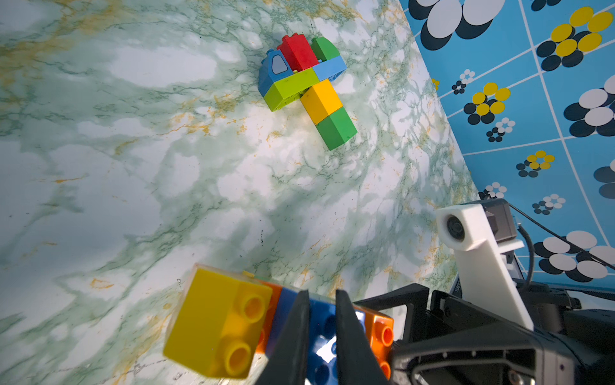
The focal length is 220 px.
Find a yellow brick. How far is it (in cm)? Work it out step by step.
Pixel: (218, 317)
Endpoints: (175, 310), (259, 336)
Span in pixels = sqrt((259 - 175)^2 + (336 - 310)^2) = 88 px
Real span ≈ 3.7 cm
Depth = focal length * real span / span in pixels = 220 * 3.7 / 88 = 9.2 cm
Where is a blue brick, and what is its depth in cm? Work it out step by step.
Pixel: (274, 62)
Endpoints: (258, 79), (285, 58)
Span in pixels = sqrt((285 - 258)^2 + (79 - 58)^2) = 34 px
Real span ≈ 3.7 cm
Depth = focal length * real span / span in pixels = 220 * 3.7 / 34 = 23.9 cm
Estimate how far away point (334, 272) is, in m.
0.27
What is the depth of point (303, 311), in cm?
7.8
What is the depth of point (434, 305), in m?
0.20
